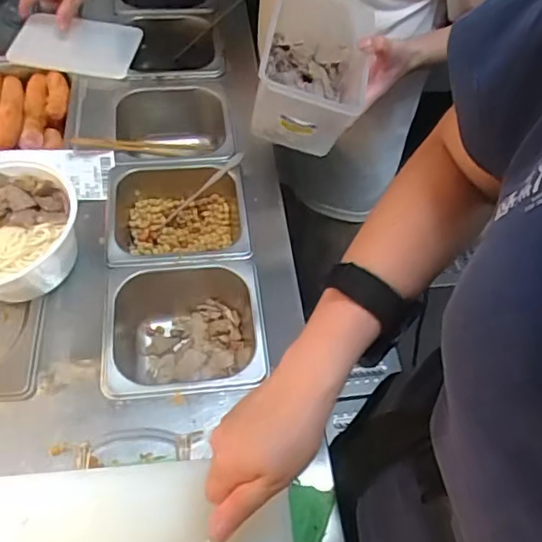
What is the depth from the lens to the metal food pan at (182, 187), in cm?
73.0
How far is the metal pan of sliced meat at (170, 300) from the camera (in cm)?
66.2
